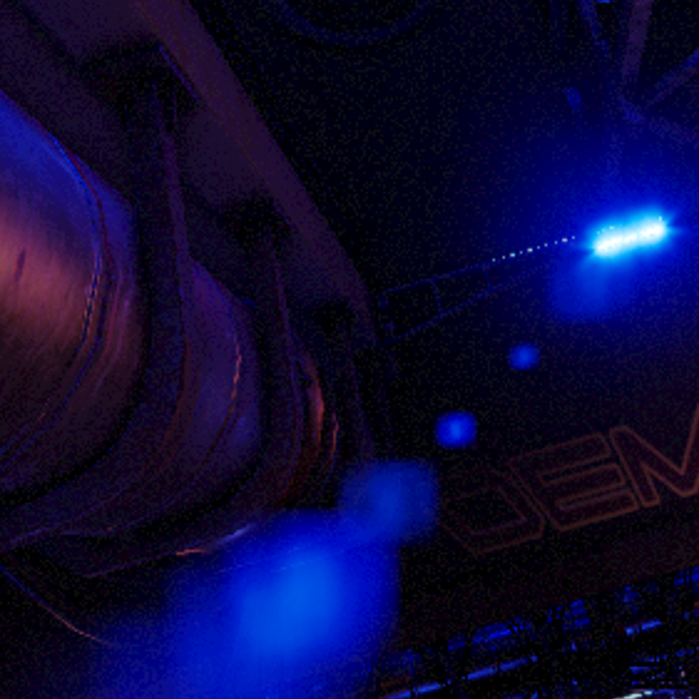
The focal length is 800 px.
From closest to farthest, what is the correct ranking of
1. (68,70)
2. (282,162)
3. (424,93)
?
1. (68,70)
2. (282,162)
3. (424,93)

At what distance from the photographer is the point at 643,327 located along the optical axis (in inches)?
367

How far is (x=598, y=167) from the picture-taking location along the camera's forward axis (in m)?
9.67

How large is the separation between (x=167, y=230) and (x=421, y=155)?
7791mm

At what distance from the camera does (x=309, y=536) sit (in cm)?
666

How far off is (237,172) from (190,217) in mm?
661

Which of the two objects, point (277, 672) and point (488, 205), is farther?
point (488, 205)

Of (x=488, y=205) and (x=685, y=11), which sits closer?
(x=685, y=11)

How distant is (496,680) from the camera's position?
1292 centimetres

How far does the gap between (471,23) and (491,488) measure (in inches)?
263

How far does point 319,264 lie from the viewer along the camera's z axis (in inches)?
244

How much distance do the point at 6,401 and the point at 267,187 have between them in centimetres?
248

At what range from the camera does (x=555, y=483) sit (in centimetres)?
896

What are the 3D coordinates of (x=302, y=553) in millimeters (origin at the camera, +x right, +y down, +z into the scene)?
(-416, 2069, 8162)

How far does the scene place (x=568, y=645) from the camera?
11999 mm

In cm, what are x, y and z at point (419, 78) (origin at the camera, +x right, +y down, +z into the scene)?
(106, -377, 1133)

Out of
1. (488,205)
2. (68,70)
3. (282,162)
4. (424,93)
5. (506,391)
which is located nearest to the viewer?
(68,70)

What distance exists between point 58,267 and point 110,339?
0.42 metres

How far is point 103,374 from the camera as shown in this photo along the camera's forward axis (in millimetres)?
3338

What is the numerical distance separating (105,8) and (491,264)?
18.4 ft

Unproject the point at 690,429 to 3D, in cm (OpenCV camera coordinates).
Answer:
(402, 93, 877)

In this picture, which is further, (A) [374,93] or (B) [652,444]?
(A) [374,93]

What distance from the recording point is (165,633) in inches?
246
